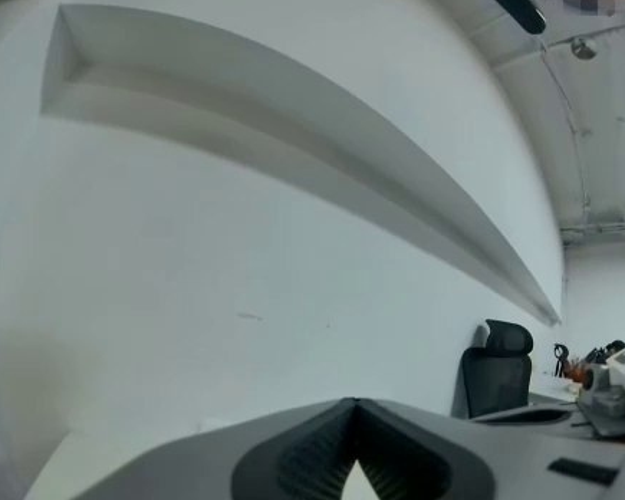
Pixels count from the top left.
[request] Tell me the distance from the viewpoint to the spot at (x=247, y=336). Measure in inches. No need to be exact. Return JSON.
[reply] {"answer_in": 16}
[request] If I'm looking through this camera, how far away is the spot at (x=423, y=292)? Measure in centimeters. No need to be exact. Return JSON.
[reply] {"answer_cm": 63}
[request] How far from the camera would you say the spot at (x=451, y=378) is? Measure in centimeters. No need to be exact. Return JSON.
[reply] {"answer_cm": 66}
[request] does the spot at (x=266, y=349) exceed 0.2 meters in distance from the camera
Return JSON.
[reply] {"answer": true}
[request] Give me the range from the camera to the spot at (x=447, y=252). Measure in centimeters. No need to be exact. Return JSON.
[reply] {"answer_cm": 72}
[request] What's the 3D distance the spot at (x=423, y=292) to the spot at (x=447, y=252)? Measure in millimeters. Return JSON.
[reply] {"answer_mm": 223}
